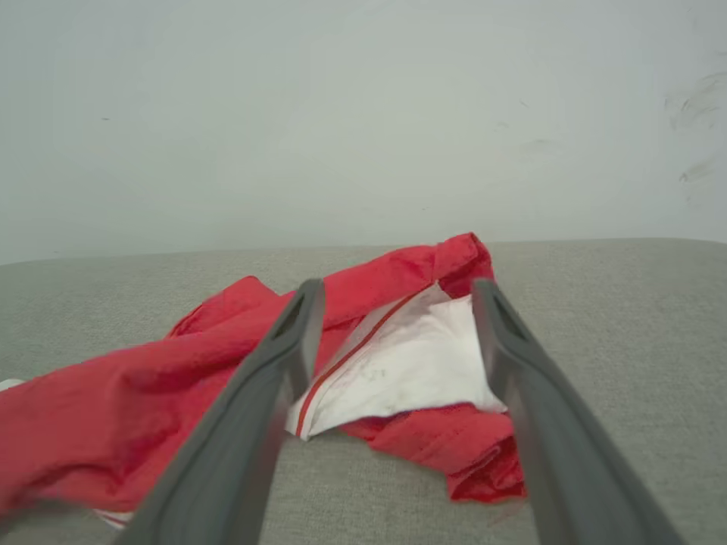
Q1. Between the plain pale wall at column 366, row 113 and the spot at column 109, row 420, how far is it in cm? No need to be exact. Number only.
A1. 45

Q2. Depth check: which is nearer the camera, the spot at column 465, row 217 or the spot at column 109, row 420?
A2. spot at column 109, row 420

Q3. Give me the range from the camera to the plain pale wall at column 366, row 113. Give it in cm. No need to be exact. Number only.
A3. 51

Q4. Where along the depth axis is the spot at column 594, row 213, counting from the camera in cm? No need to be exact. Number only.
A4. 51

